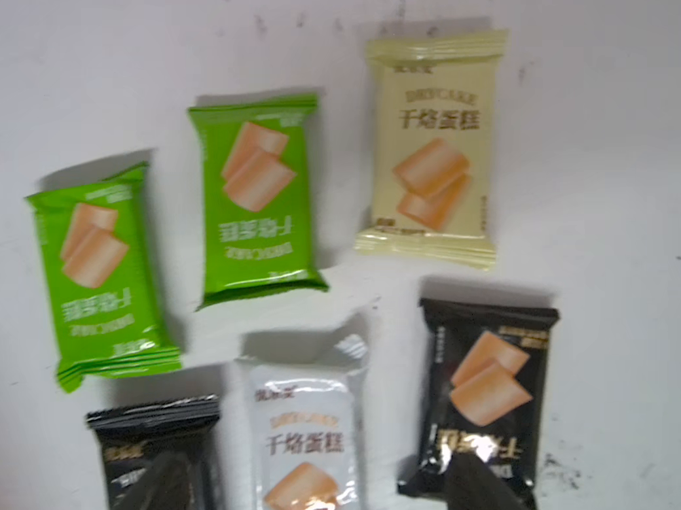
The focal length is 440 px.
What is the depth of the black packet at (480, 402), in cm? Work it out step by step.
True span: about 4.3 cm
Edge pixels: (424, 396), (539, 409)
Span in pixels = sqrt((539 - 424)^2 + (409 - 396)^2) = 116 px
Depth = focal length * true span / span in pixels = 440 * 4.3 / 116 = 16.3 cm
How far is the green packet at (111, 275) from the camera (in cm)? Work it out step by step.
True span: about 4.4 cm
Edge pixels: (48, 286), (152, 269)
Span in pixels = sqrt((152 - 48)^2 + (286 - 269)^2) = 105 px
Depth = focal length * true span / span in pixels = 440 * 4.4 / 105 = 18.4 cm
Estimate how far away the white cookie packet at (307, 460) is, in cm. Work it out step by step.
True span: about 4.1 cm
Edge pixels: (254, 464), (359, 457)
Span in pixels = sqrt((359 - 254)^2 + (464 - 457)^2) = 105 px
Depth = focal length * true span / span in pixels = 440 * 4.1 / 105 = 17.2 cm
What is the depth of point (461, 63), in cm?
17.0
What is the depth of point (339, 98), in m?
0.189
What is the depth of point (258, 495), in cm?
17.4
